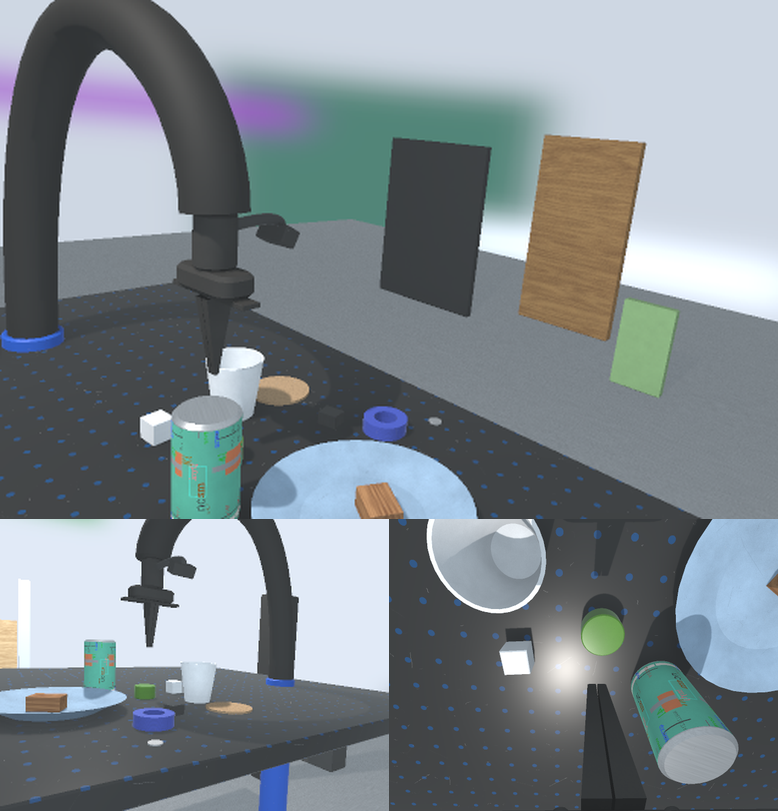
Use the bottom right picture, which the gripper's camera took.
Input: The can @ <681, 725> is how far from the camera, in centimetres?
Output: 18
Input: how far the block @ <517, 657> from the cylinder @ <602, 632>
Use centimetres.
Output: 9
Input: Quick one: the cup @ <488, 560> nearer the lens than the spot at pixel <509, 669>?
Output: Yes.
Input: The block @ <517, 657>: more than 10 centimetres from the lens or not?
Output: Yes.
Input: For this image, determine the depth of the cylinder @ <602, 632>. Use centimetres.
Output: 23
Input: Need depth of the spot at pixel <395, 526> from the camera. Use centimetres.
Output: 21
